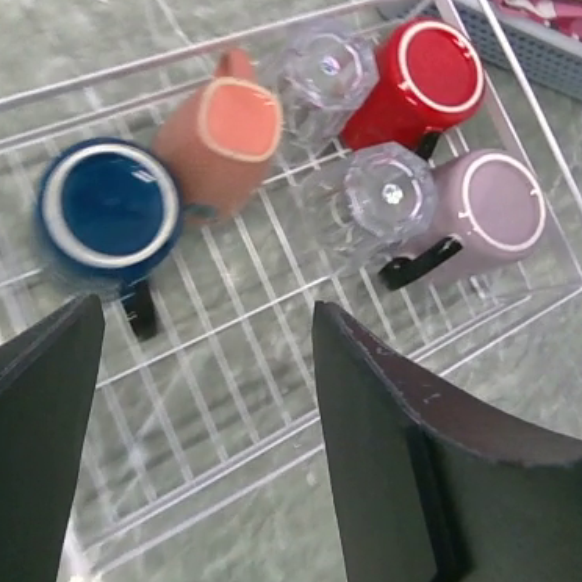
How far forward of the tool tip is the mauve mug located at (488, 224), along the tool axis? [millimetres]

192 mm

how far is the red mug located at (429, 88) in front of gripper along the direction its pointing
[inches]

10.6 in

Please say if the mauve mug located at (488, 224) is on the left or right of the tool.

right

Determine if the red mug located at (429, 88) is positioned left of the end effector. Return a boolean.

false

